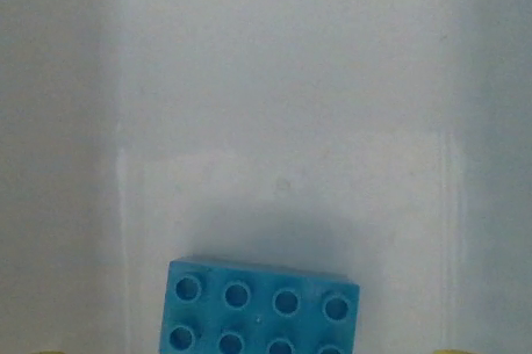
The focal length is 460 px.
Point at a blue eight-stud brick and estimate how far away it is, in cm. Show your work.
Location: (261, 331)
Opposite edges: (164, 304), (354, 329)
Apparent size = √((354 - 164)² + (329 - 304)²) = 192 px
True size ≈ 6.3 cm
Depth = focal length × true size / apparent size = 460 × 6.3 / 192 = 15.1 cm
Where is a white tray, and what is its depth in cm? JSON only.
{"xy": [274, 96], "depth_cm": 17.2}
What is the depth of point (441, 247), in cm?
16.5
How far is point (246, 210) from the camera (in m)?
0.17
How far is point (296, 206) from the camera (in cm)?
17.1
